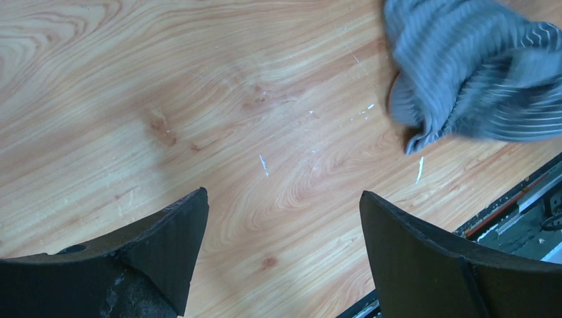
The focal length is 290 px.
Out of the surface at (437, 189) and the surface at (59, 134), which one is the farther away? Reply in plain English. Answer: Of the pair the surface at (437, 189) and the surface at (59, 134), the one farther out is the surface at (437, 189).
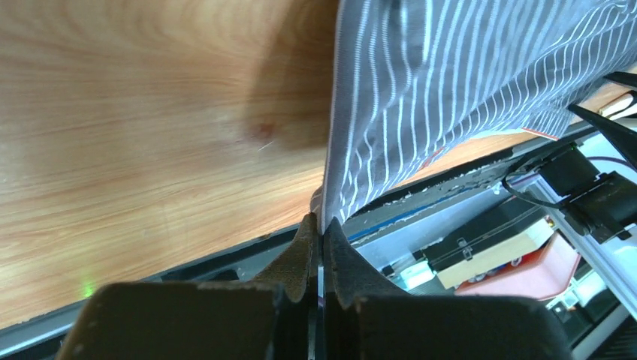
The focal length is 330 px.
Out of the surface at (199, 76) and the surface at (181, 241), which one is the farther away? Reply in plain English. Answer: Of the pair the surface at (199, 76) and the surface at (181, 241), the one farther out is the surface at (181, 241).
